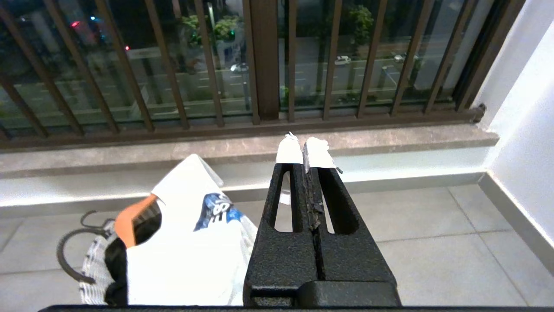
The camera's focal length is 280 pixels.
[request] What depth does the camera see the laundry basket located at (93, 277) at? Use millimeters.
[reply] Approximately 647 millimetres
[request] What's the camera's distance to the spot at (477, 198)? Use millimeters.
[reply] Approximately 1117 millimetres
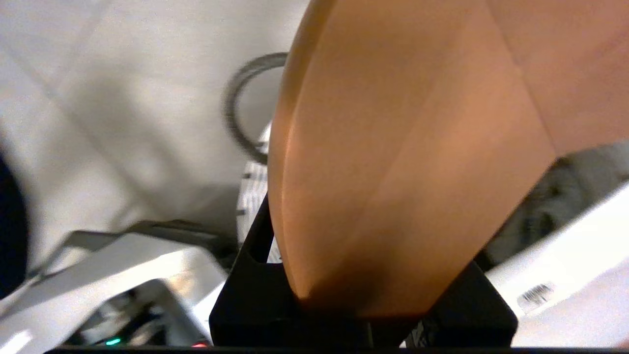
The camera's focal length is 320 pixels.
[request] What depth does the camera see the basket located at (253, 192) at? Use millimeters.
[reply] Approximately 362 millimetres
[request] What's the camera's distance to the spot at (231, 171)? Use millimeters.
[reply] Approximately 707 millimetres
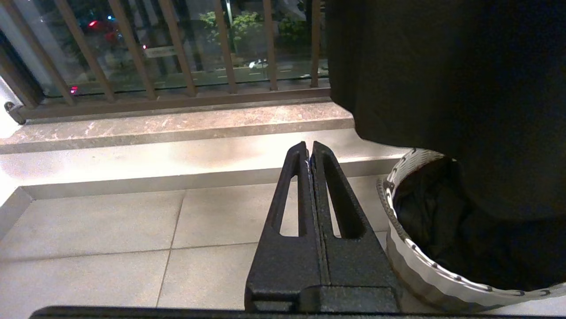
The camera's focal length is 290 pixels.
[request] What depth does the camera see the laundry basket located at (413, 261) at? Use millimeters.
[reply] Approximately 534 millimetres
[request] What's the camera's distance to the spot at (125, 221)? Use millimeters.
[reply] Approximately 957 millimetres
